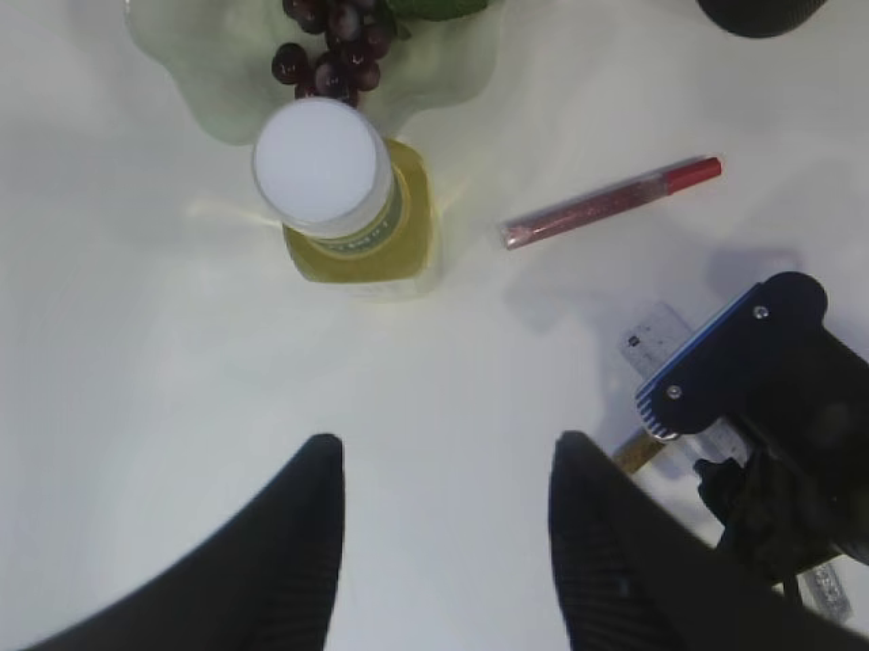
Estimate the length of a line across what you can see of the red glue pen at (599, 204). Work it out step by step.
Physical size ≈ 13.3 cm
Edge pixels: (501, 239), (720, 162)
Size in pixels = √((720 - 501)² + (239 - 162)²) = 232 px
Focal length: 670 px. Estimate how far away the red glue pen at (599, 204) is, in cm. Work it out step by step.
Depth = focal length × physical size / size in pixels = 670 × 13.3 / 232 = 38.4 cm
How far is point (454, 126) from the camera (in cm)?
40.5
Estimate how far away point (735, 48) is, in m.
0.40
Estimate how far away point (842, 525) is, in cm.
25.6
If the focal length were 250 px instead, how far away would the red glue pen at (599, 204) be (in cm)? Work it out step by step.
Depth = focal length × physical size / size in pixels = 250 × 13.3 / 232 = 14.3 cm
